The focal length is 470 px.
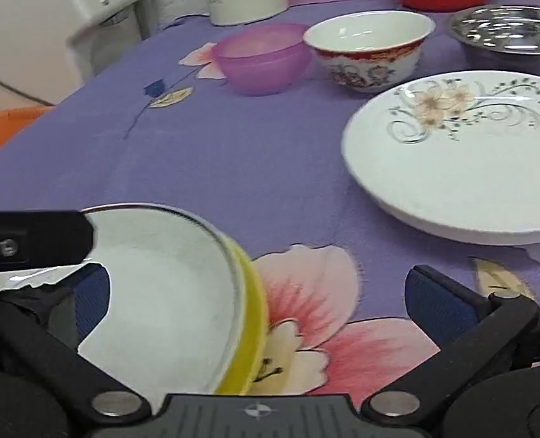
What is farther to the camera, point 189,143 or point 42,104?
point 42,104

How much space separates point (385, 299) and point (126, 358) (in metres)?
0.123

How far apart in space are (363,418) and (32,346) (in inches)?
2.09

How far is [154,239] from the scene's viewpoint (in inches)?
9.49

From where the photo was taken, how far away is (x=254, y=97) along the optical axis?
0.429 m

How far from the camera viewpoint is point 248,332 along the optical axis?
179mm

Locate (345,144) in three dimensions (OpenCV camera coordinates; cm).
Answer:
(4.3, -4.2, 26.7)

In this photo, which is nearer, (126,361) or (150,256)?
(126,361)

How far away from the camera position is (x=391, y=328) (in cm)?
20.1

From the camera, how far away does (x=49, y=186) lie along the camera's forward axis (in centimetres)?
36.7

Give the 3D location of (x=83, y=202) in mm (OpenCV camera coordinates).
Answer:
(-139, -9, 336)

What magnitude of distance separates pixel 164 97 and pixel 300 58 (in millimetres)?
153

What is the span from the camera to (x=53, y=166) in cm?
39.7

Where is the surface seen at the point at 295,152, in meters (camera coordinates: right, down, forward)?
(0.018, -0.048, 0.336)

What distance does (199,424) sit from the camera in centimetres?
5.6

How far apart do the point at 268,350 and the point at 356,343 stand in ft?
0.126

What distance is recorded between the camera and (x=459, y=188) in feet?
0.858

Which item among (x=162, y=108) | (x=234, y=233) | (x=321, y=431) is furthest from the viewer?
(x=162, y=108)

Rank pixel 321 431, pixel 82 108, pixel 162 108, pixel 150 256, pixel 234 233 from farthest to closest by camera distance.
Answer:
pixel 82 108, pixel 162 108, pixel 234 233, pixel 150 256, pixel 321 431

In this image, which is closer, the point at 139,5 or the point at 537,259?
the point at 537,259

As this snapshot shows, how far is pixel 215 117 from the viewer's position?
40.9 cm

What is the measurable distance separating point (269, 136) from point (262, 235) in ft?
0.380

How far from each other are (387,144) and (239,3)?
1.535 ft
